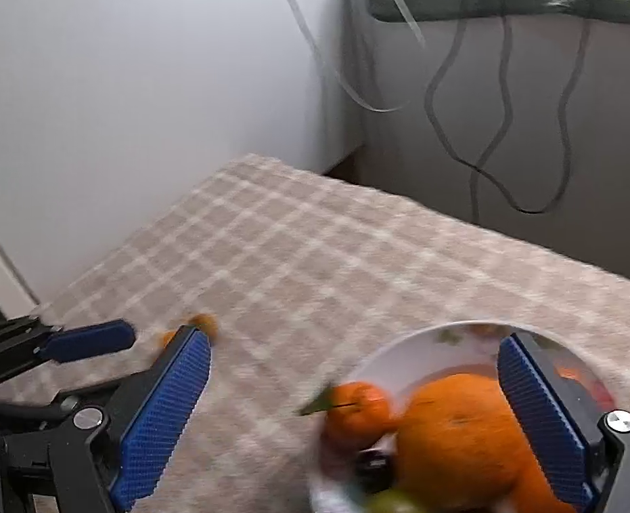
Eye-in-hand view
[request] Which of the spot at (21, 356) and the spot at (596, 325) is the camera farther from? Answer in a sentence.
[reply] Between the spot at (596, 325) and the spot at (21, 356), the one that lies farther from the camera is the spot at (596, 325).
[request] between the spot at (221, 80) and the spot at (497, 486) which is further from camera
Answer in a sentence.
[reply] Given the spot at (221, 80) and the spot at (497, 486), the farther one from the lens is the spot at (221, 80).
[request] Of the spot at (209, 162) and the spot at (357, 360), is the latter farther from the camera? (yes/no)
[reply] no
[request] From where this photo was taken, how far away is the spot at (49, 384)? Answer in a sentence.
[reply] The camera is separated from the spot at (49, 384) by 31.0 cm.
